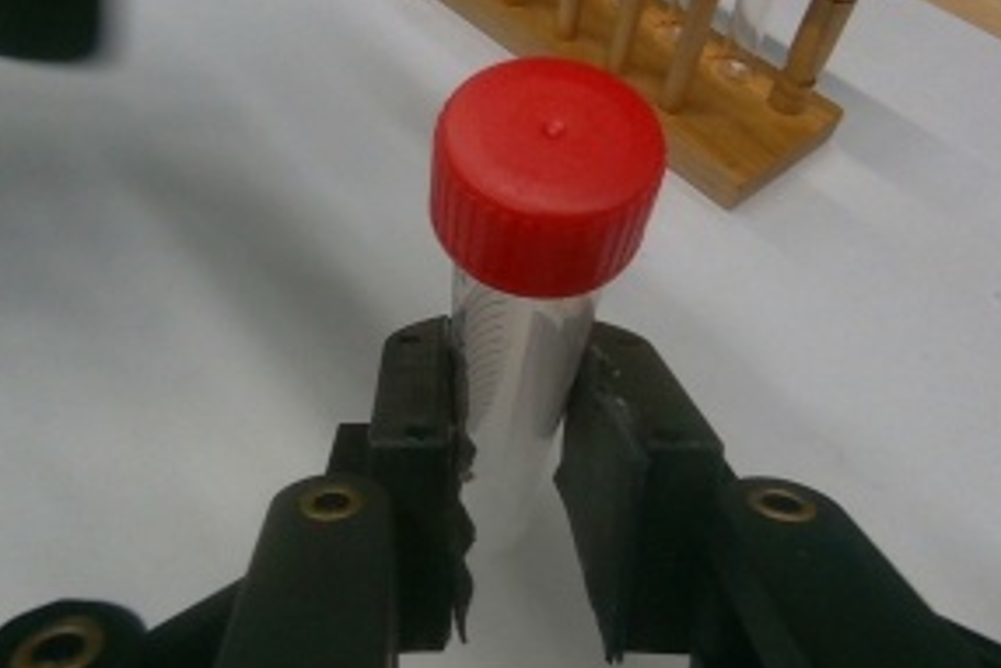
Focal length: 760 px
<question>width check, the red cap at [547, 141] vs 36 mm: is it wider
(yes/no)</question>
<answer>No.</answer>
